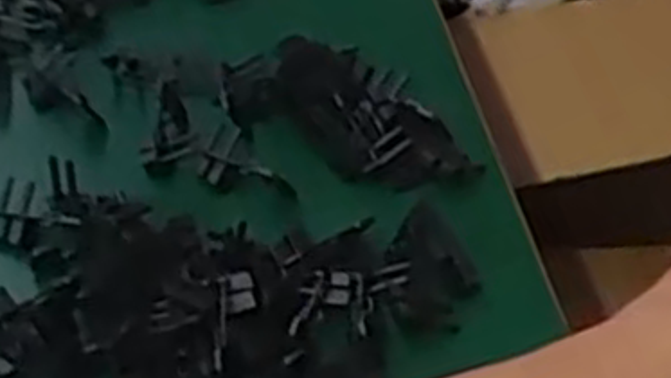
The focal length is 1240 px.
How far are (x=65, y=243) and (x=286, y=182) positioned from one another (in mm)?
90

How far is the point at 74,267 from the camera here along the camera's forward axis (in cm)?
45.9

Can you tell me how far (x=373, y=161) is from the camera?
0.507 m

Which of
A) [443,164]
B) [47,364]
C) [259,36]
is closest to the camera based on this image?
[47,364]

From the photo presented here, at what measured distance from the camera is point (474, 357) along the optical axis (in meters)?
0.456

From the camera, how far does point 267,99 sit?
1.736 feet

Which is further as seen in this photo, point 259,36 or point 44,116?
point 259,36

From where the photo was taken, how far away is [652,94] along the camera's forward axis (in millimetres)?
1110

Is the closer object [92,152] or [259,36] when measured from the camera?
[92,152]

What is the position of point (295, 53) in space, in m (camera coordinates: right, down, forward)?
(-0.017, -0.058, 0.539)

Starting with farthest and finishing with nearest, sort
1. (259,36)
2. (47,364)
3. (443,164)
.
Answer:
(259,36)
(443,164)
(47,364)

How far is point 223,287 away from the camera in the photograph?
439 mm

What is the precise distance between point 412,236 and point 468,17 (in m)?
0.618

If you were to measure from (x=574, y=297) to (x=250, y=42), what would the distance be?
694 mm

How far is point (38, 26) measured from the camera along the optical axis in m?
0.556

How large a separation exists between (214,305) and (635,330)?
0.219m

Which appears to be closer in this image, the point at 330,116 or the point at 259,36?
the point at 330,116

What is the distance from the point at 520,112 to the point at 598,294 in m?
0.227

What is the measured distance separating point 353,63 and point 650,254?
2.369 feet

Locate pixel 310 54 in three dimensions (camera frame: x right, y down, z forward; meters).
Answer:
(-0.010, -0.058, 0.542)

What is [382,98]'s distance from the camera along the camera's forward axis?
52.7 centimetres

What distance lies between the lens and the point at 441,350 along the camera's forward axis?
1.480 feet

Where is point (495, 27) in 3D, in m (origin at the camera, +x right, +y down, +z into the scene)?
(0.138, -0.138, 1.062)
